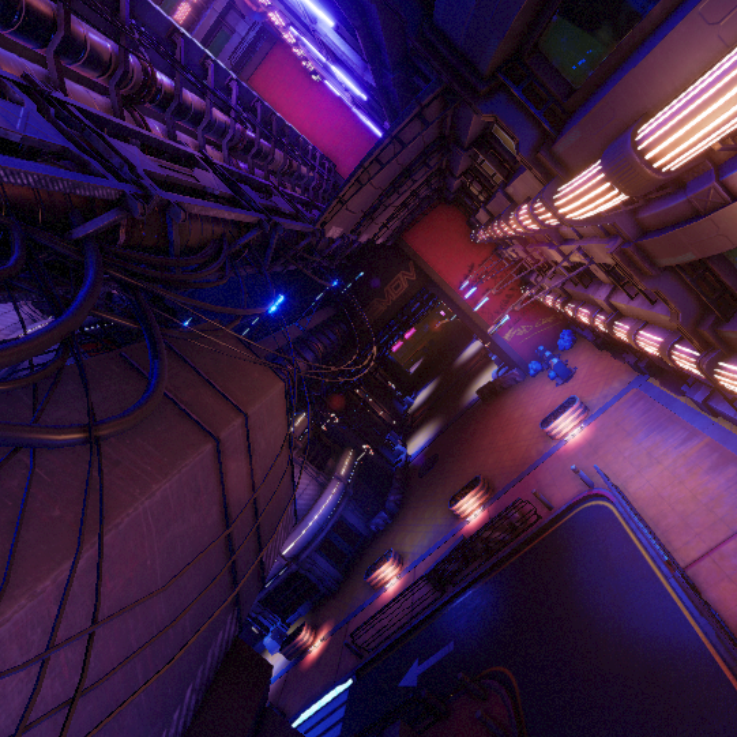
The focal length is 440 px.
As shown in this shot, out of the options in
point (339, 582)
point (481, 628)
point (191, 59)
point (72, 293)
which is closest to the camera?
point (72, 293)

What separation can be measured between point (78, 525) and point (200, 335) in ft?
10.1

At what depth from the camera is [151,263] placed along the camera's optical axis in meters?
7.48

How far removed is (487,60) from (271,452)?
10428mm

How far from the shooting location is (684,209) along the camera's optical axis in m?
6.59

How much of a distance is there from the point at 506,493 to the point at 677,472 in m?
8.24

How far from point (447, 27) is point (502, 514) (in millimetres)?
15737

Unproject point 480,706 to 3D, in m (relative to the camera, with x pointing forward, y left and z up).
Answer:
(13.03, -3.36, -10.04)

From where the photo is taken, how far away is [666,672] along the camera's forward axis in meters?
9.77

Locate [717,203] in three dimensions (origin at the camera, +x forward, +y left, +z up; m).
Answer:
(6.05, -5.13, 2.42)

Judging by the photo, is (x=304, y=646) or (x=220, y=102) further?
(x=304, y=646)

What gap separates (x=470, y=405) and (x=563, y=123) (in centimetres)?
2752

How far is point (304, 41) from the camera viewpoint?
18661 mm

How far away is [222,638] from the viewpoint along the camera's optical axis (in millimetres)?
9829

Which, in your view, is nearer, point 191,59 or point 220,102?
point 191,59

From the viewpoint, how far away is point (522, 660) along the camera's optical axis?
1322cm

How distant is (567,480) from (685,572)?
662cm

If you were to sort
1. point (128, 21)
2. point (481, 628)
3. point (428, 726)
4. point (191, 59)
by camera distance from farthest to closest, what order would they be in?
point (481, 628) → point (428, 726) → point (191, 59) → point (128, 21)

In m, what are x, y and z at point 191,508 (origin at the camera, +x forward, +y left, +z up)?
(8.53, 3.32, -2.64)

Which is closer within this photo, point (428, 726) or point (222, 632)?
point (222, 632)

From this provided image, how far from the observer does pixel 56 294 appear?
4959 millimetres

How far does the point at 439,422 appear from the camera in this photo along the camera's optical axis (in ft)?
121

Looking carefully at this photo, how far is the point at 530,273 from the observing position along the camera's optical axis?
80.9ft
